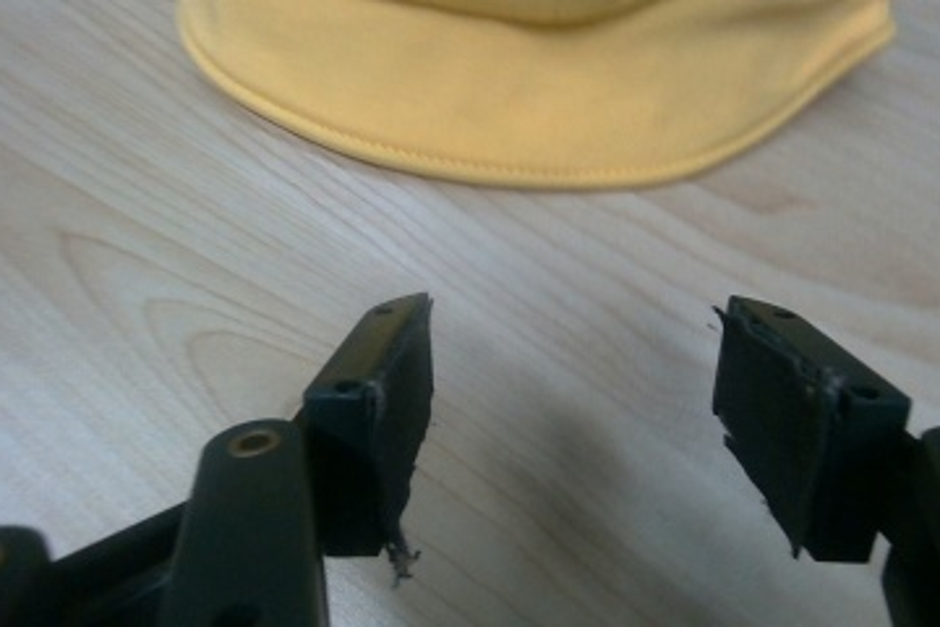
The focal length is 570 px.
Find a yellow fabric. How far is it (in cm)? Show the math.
Position in the image: (614, 100)
Endpoints: (233, 94), (813, 94)
Size in the image = 813 - 233 = 580 px
Actual size ≈ 16.7 cm
Depth = focal length * actual size / size in the image = 570 * 16.7 / 580 = 16.4 cm
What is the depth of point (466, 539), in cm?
12.2
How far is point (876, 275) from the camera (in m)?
0.156
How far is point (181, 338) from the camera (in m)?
0.135
